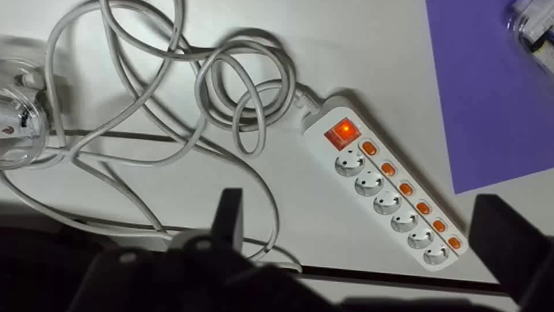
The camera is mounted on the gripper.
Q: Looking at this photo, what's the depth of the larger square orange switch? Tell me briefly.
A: Estimated at 523 mm.
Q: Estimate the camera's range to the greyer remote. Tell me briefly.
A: I can't find the greyer remote in this picture.
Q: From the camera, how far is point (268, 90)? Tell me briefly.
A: Looks like 531 mm.
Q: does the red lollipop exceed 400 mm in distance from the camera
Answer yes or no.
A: I don't see any red lollipop in this image.
